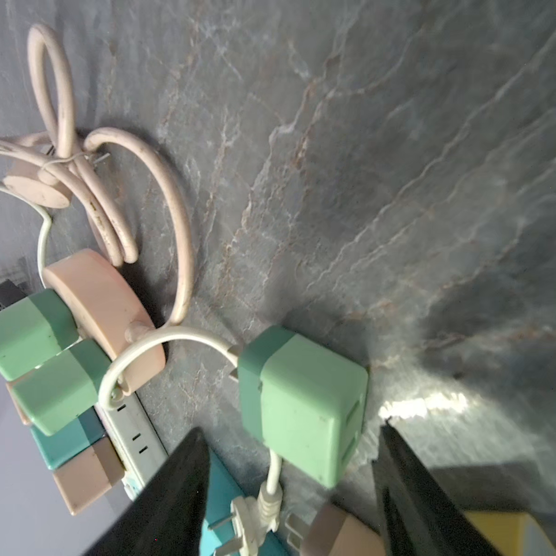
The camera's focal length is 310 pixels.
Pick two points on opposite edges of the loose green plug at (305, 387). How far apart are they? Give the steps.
Real size: about 4.5 cm
Endpoints: (271, 450), (327, 348)
Apparent size = sqrt((327 - 271)^2 + (450 - 348)^2) = 116 px
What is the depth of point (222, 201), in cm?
13.8
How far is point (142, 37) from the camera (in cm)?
13.7
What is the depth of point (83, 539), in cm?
69.7
